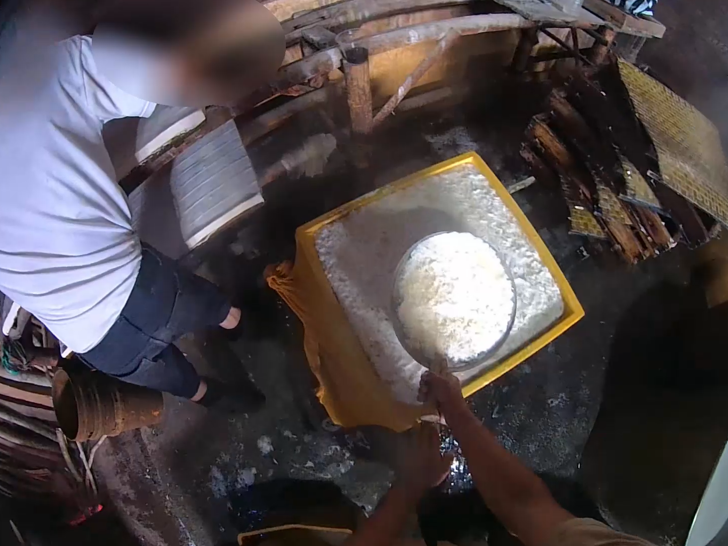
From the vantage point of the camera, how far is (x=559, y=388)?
3.664 feet

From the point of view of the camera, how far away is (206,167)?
2.937 ft

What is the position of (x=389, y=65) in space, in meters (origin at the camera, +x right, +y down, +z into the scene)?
(0.089, -0.972, 1.220)

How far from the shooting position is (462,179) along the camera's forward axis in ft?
2.659

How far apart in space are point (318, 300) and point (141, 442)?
1.531 m

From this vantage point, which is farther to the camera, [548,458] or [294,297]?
[548,458]

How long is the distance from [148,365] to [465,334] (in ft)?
2.358

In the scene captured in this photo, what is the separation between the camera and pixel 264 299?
4.525ft

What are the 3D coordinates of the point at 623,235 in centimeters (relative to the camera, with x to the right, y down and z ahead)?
(74.0, -12.0, 66.1)

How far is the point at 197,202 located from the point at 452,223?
76.5 cm

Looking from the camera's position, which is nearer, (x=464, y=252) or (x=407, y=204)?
(x=464, y=252)

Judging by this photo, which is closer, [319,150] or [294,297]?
[294,297]

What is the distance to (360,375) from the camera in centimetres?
70.5

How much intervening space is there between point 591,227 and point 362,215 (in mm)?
692

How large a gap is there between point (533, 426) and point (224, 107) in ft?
5.171

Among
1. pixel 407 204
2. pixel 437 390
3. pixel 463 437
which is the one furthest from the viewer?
pixel 407 204

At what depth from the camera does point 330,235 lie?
2.582 ft

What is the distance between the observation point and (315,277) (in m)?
0.781

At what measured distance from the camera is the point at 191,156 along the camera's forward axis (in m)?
0.923

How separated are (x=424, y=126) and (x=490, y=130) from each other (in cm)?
37.8

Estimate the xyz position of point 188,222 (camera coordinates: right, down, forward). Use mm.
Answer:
(-548, -160, 848)

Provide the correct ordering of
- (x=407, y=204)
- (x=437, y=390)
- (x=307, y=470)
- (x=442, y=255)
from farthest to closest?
(x=307, y=470) → (x=407, y=204) → (x=442, y=255) → (x=437, y=390)

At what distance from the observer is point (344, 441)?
3.844 feet
